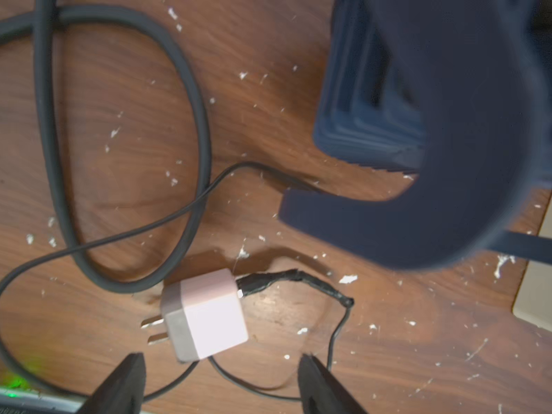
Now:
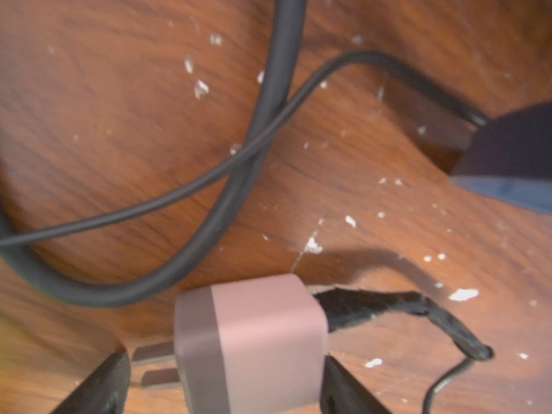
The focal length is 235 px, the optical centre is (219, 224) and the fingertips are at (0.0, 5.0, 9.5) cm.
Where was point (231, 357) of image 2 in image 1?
[190, 309]
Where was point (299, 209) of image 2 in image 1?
[231, 234]
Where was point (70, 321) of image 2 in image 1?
[109, 306]
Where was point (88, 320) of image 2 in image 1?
[118, 304]
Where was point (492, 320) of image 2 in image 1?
[376, 296]
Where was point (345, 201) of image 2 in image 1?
[256, 228]
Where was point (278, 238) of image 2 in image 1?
[223, 250]
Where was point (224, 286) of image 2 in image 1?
[188, 279]
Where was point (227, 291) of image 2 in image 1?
[188, 281]
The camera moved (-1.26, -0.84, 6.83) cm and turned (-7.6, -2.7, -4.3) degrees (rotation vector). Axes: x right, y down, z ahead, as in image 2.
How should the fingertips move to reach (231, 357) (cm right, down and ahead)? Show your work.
Match in image 1: (190, 309)
Lens distortion: small
Corrected for the turn = (190, 309) rotated by (7.6, 2.7, 4.3) degrees = (197, 273)
Disparity in y = 273 - 357 = -84 px
Pixels from centre = 273 - 224 = 49 px
Depth = (focal length × move down - pixels from centre × move ahead) / disparity = (235 × (-0.84) - 49 × 6.83) / (-84) = (-197.4 - 334.67) / (-84) = -532.07 / (-84) = 6.3 cm
Right of the camera ≈ 0.3 cm
Down from the camera ≈ 3.3 cm
Offset = (right, down, depth) - fingertips = (0.3, 3.3, 6.3) - (0.0, 5.0, 9.5) = (0.3, -1.7, -3.2) cm
Between the fingers? no
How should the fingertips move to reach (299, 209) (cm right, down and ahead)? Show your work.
Match in image 1: (231, 234)
Lens distortion: small
Corrected for the turn = (231, 234) rotated by (7.6, 2.7, 4.3) degrees = (243, 204)
Disparity in x = 243 - 299 = -56 px
Pixels from centre = 243 - 219 = 24 px
Depth = (focal length × move right - pixels from centre × move ahead) / disparity = (235 × (-1.26) - 24 × 6.83) / (-56) = (-296.1 - 163.92) / (-56) = -460.02 / (-56) = 8.2 cm
Right of the camera = (x - centre x) × depth / focal length = (299 - 219) × 8.2 / 235 = 2.8 cm
Down from the camera = (y - centre y) × depth / focal length = (209 - 224) × 8.2 / 235 = -0.5 cm
Offset = (right, down, depth) - fingertips = (2.8, -0.5, 8.2) - (0.0, 5.0, 9.5) = (2.8, -5.5, -1.3) cm
Between the fingers? no
